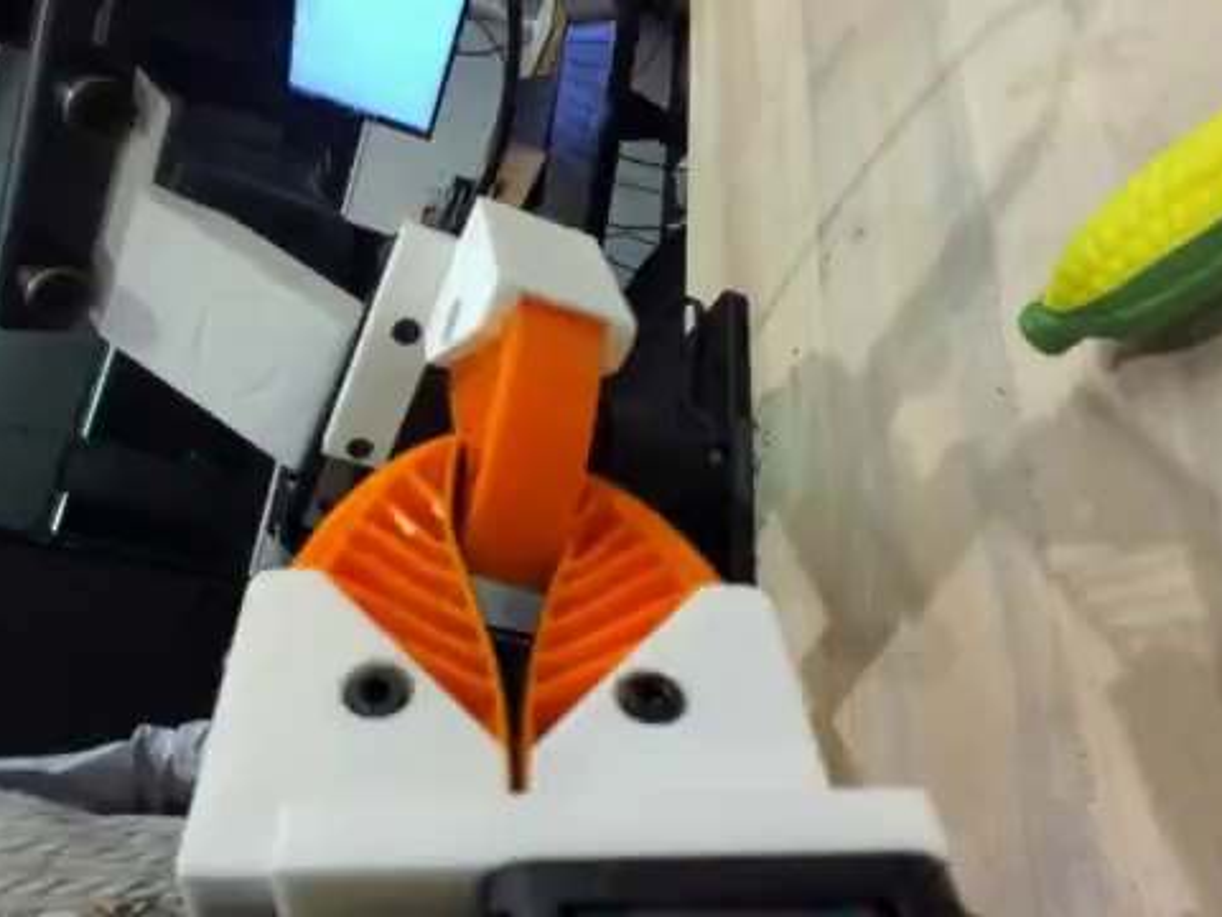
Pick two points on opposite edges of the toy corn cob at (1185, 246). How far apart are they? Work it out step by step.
True size ≈ 3.2 cm
Opposite edges: (1139, 177), (1220, 297)
Size in pixels = √((1220 − 1139)² + (297 − 177)²) = 145 px
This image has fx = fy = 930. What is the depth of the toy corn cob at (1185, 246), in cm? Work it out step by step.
Distance from the camera = focal length × true size / size in pixels = 930 × 3.2 / 145 = 20.5 cm
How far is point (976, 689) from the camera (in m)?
0.267
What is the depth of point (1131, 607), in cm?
22.6
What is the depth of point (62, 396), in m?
3.955
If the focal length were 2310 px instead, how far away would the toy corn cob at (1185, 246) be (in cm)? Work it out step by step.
Distance from the camera = focal length × true size / size in pixels = 2310 × 3.2 / 145 = 51.0 cm
